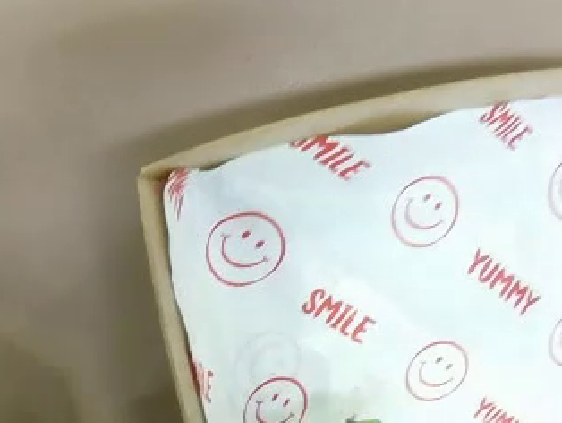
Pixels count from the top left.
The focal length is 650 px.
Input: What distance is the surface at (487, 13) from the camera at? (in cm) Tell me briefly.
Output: The distance from the camera to the surface at (487, 13) is 14.8 cm.
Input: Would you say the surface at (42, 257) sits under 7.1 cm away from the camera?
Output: No
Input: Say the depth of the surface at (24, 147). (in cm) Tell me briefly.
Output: In camera coordinates, the surface at (24, 147) has a depth of 13.5 cm.
